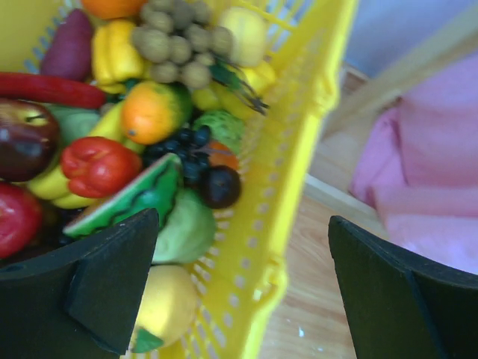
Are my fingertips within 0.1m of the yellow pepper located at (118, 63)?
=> Nope.
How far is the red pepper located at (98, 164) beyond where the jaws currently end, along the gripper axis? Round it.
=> Approximately 0.10m.
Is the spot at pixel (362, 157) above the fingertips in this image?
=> Yep.
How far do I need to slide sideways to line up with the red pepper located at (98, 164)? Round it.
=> My estimate is 0.13m to the left.
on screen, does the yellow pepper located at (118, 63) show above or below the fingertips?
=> The yellow pepper located at (118, 63) appears above the fingertips in the photo.
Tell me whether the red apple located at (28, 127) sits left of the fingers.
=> Yep.
